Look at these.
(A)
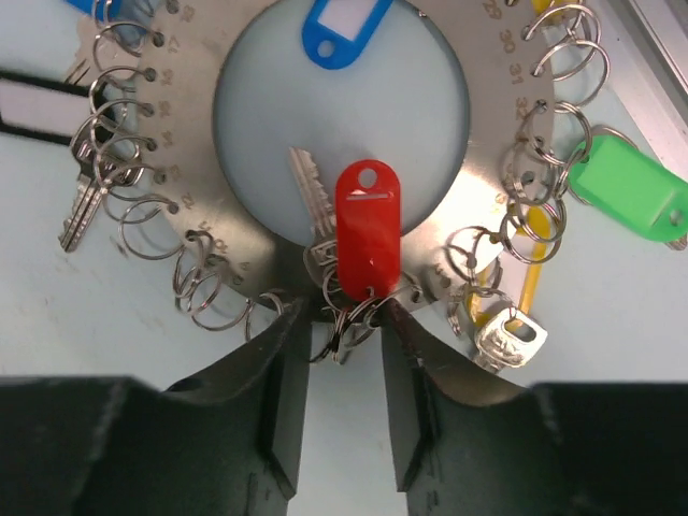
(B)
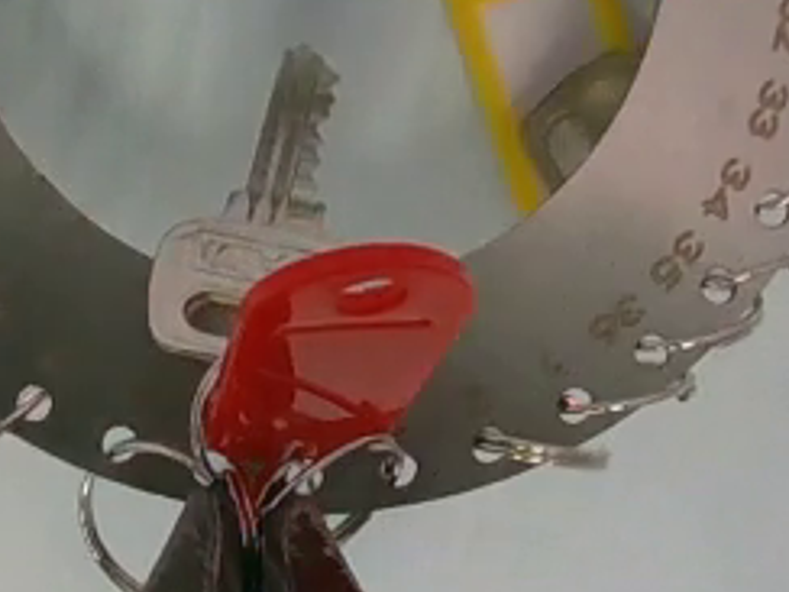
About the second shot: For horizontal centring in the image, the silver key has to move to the right.
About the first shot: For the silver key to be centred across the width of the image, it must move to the left.
